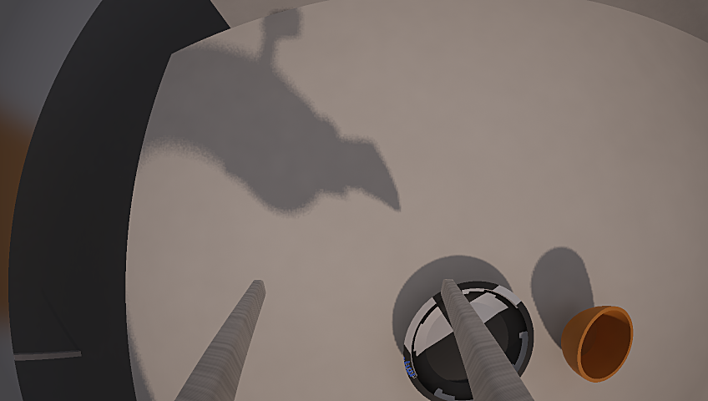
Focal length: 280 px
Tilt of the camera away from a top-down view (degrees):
18 degrees
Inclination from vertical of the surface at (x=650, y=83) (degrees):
90 degrees
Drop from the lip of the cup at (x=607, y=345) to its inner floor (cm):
3.3 centimetres
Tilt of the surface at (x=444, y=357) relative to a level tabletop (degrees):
0 degrees
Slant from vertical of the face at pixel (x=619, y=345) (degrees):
5 degrees
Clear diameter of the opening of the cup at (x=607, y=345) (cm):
4.3 centimetres
